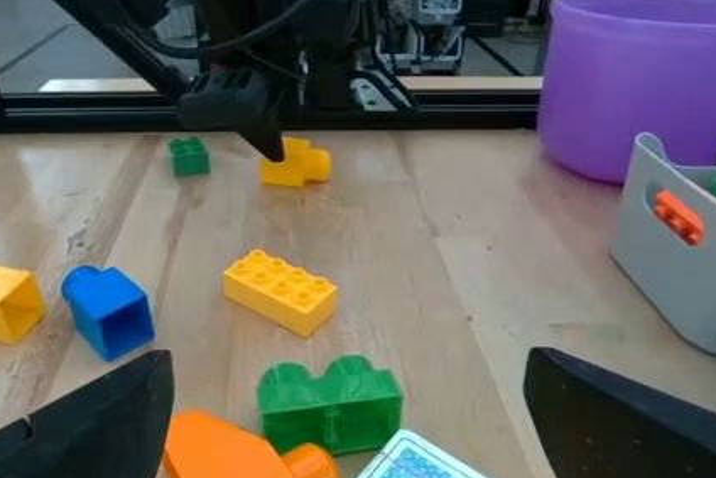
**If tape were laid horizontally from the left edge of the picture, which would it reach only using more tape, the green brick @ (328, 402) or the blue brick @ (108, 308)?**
The green brick.

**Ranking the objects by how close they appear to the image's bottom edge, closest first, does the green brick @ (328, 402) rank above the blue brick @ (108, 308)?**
Yes.

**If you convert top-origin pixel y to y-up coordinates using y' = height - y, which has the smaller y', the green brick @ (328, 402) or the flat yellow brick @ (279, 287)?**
The green brick.

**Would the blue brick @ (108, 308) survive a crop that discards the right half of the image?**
Yes.

